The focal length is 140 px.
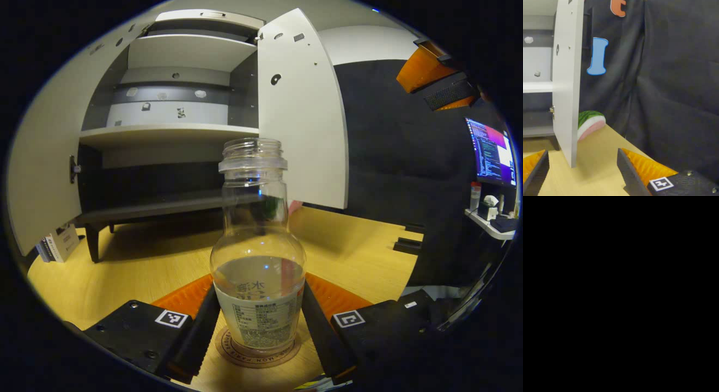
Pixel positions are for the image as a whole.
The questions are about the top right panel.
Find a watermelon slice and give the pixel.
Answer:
(591,124)

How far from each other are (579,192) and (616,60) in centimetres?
100.9

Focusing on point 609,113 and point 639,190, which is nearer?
point 639,190

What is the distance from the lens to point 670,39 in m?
0.98

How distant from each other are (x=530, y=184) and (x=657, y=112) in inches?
44.79

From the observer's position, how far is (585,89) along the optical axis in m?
0.96

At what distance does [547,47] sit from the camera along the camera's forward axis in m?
0.59

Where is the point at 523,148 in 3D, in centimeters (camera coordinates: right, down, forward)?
(-47.8, 31.0, 51.5)

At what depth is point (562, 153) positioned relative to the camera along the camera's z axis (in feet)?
1.92

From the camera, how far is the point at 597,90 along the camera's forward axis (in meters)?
1.01

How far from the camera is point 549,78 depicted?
65.2 centimetres

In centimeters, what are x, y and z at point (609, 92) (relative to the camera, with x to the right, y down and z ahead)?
(-9.0, -4.9, 110.0)

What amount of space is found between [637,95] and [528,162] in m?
1.20

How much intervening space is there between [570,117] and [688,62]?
971 mm

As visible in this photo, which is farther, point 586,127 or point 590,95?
point 590,95

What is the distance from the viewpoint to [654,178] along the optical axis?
87mm

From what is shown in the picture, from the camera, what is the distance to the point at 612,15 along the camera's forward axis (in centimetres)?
89.6

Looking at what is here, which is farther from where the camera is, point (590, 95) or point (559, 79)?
point (590, 95)
